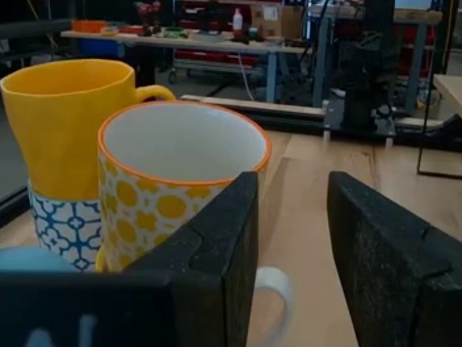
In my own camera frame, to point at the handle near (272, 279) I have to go down.
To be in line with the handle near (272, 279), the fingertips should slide 0.4 cm left.
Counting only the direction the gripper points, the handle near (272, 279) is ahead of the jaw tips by 10.0 cm.
